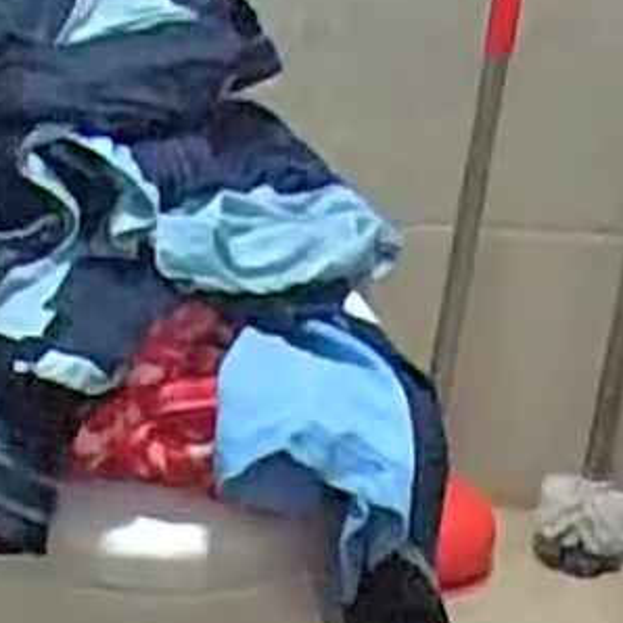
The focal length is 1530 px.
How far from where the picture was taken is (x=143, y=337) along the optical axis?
2.009ft

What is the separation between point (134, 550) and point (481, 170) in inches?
27.00

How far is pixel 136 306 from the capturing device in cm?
61.5

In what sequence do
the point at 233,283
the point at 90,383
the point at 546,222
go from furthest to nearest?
the point at 546,222 → the point at 233,283 → the point at 90,383

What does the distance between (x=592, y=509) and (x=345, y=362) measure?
2.380ft

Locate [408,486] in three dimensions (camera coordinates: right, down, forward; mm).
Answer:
(38, 70, 618)

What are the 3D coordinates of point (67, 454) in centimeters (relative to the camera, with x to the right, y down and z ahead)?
(-9.7, 5.7, 60.8)

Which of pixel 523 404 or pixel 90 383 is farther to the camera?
pixel 523 404

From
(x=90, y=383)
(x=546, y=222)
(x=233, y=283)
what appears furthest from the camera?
(x=546, y=222)

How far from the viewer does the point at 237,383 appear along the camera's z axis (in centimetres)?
62.6

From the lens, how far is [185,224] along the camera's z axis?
2.081ft

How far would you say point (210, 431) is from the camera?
0.63m

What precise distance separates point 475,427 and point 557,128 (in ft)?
1.04

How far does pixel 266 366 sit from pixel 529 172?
0.66 meters

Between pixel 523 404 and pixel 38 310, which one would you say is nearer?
pixel 38 310

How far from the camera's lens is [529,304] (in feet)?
4.51

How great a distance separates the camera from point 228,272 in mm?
646

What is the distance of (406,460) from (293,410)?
0.179 feet

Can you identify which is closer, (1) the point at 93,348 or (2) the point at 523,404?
(1) the point at 93,348

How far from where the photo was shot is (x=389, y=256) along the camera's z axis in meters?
0.75

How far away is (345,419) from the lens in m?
0.63

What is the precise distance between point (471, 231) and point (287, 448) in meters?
0.71

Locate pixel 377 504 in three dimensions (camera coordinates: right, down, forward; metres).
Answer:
(0.026, 0.076, 0.606)
